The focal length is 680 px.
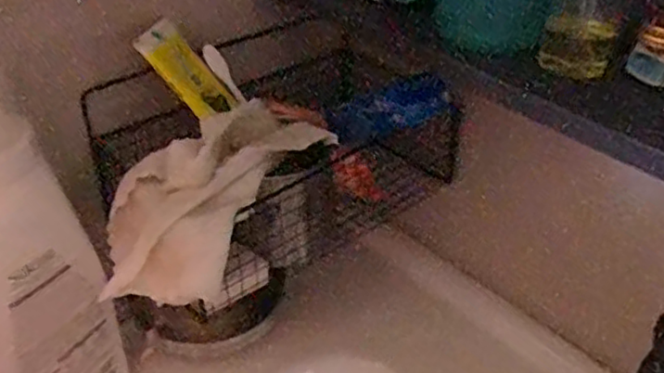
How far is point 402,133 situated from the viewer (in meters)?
0.55

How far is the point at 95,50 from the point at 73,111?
0.05 meters

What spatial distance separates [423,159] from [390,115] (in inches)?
1.95

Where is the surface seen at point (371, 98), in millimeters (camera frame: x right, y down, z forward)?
(31, -69, 531)

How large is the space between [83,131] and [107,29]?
84 mm

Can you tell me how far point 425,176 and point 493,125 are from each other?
0.07 meters

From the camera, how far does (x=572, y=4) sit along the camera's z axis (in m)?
0.39

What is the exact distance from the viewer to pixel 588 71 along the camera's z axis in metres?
0.41

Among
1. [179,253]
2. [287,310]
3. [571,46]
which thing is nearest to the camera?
[571,46]

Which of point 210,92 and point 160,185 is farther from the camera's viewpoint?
point 210,92

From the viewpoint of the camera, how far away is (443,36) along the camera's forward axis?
1.720 feet

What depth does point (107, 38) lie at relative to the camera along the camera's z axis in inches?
19.41

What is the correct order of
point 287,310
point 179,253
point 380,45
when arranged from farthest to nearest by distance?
point 287,310 → point 380,45 → point 179,253

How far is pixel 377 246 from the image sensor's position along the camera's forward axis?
578 millimetres

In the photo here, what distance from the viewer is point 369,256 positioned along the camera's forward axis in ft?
1.90

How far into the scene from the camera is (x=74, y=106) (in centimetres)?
50.1

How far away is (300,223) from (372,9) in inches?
6.62

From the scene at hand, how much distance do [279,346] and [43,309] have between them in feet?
0.64

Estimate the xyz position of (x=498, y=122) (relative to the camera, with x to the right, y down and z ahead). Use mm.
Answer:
(137, -52, 556)

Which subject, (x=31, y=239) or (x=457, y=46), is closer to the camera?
(x=31, y=239)

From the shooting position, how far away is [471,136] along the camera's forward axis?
560mm

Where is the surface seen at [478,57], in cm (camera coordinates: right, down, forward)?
(11.6, -10.2, 53.7)

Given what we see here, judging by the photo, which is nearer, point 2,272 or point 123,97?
point 2,272
